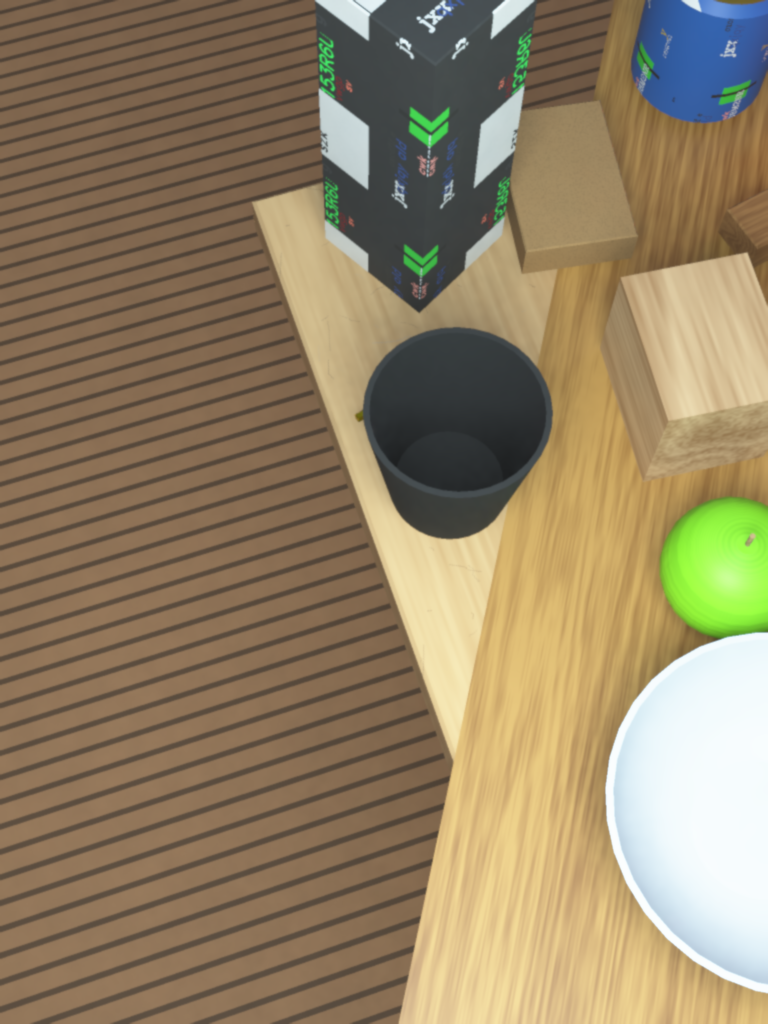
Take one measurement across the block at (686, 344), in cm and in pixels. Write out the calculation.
True span ~ 10.4 cm
Edges: (671, 267), (712, 466)
Span in the image = sqrt((712 - 671)**2 + (466 - 267)**2) = 203 px
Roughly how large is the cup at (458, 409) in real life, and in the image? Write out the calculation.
True span ~ 9.5 cm
Edges: (393, 503), (507, 342)
Span in the image = sqrt((507 - 393)**2 + (503 - 342)**2) = 197 px
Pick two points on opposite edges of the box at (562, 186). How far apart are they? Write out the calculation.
True span ~ 6.2 cm
Edges: (508, 194), (621, 178)
Span in the image = sqrt((621 - 508)**2 + (194 - 178)**2) = 114 px
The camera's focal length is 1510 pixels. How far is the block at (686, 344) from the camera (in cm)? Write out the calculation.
Distance = focal length * true span / span in the image = 1510 * 10.4 / 203 = 77.4 cm
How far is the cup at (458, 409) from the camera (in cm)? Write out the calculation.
Distance = focal length * true span / span in the image = 1510 * 9.5 / 197 = 72.8 cm
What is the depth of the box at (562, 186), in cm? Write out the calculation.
Distance = focal length * true span / span in the image = 1510 * 6.2 / 114 = 82.1 cm
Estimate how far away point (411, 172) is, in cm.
69.7
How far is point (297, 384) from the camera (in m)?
1.631
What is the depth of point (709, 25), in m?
0.773
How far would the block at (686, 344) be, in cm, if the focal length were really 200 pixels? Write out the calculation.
Distance = focal length * true span / span in the image = 200 * 10.4 / 203 = 10.2 cm
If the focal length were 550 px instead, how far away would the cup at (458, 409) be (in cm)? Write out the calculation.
Distance = focal length * true span / span in the image = 550 * 9.5 / 197 = 26.5 cm
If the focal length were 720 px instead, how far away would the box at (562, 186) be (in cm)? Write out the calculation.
Distance = focal length * true span / span in the image = 720 * 6.2 / 114 = 39.2 cm
